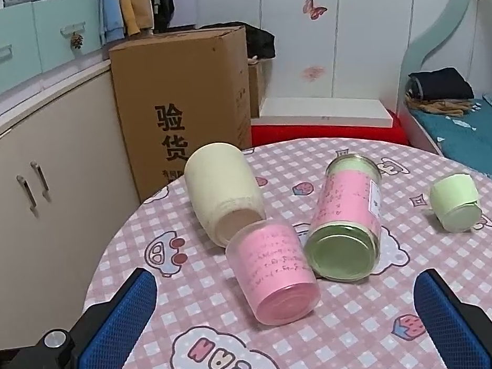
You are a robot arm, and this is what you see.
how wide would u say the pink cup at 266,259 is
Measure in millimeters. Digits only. 56
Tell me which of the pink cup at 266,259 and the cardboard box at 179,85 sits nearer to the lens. pink cup
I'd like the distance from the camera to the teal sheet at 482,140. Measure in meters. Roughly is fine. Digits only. 1.20
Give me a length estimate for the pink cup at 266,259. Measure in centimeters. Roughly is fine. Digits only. 9
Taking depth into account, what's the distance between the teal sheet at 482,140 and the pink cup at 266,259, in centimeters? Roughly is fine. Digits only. 132
